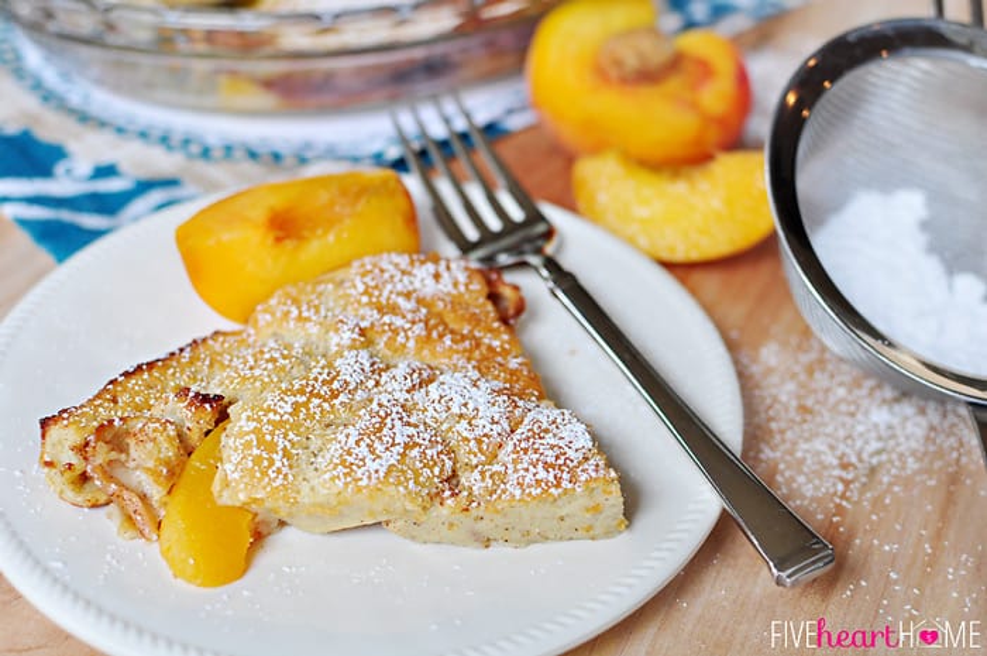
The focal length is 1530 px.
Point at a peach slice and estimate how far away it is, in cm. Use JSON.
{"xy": [293, 234], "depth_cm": 38.1}
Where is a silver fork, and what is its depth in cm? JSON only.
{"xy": [666, 404], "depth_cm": 35.2}
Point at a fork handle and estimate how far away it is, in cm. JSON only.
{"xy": [700, 443], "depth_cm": 34.2}
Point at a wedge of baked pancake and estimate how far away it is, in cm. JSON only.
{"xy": [354, 415], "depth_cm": 33.3}
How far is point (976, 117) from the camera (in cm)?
41.5
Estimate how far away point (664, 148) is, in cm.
43.8
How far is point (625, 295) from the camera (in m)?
0.40
